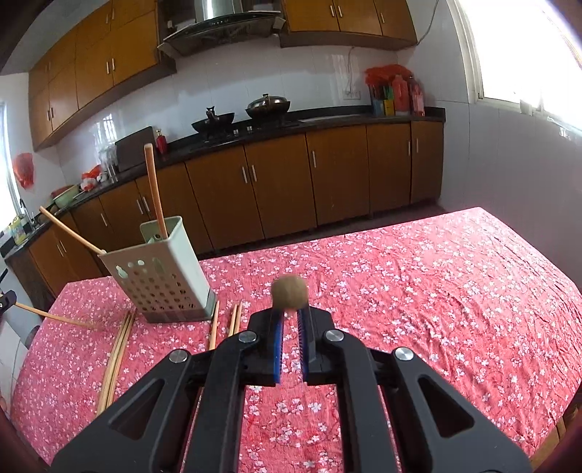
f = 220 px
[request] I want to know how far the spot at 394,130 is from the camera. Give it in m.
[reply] about 1.29 metres
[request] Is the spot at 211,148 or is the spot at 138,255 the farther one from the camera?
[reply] the spot at 211,148
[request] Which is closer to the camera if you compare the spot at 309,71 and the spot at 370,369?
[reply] the spot at 370,369
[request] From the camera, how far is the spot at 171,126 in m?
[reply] about 1.51 metres
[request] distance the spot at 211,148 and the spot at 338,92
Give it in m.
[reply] about 1.20 metres
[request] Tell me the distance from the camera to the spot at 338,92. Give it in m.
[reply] about 1.60 metres
